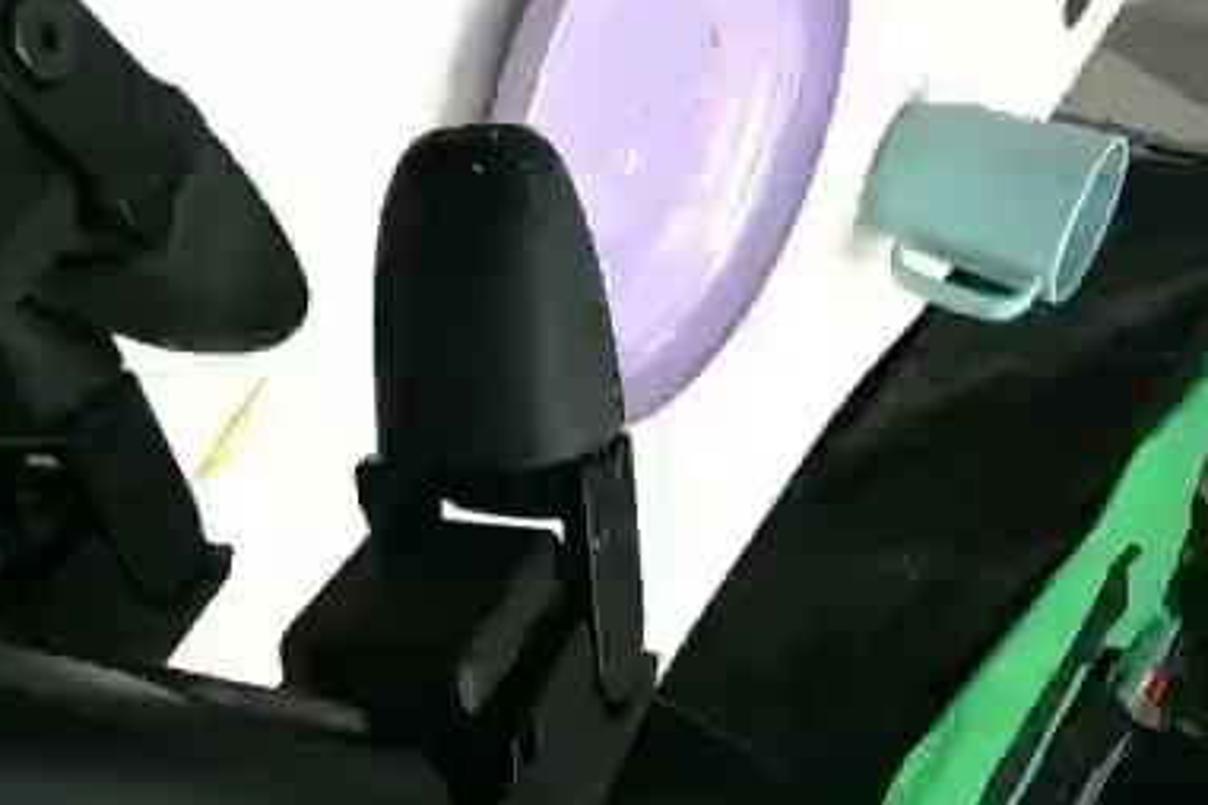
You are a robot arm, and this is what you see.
> How wide do my fingers need to spread to hold the mug? (Unit: centimetres)
11.5 cm
> The plate or the mug: which one is nearer the camera?
the plate
> The mug at pixel (x=997, y=207) from the plate at pixel (x=695, y=71), distance? (Unit: centimetres)
20.7 cm
